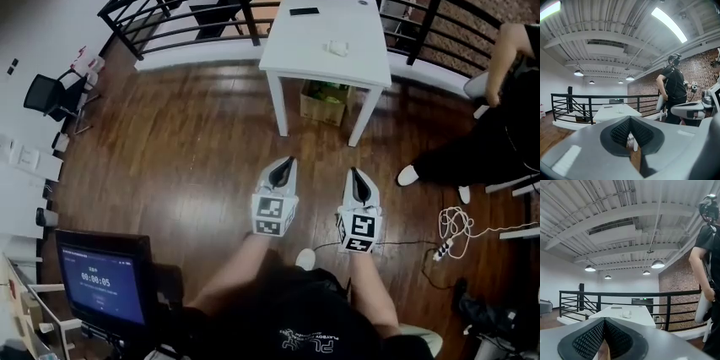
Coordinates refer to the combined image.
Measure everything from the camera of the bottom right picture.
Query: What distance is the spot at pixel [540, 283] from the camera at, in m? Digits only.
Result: 1.49
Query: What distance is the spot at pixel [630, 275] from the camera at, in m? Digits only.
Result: 6.33
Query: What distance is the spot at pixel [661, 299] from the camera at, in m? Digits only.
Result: 5.73
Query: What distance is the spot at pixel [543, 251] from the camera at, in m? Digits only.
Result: 1.73
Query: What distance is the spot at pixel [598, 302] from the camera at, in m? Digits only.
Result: 1.40
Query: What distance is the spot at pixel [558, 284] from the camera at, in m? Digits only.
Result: 2.38
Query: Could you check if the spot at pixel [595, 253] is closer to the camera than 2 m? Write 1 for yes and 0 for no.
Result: 0
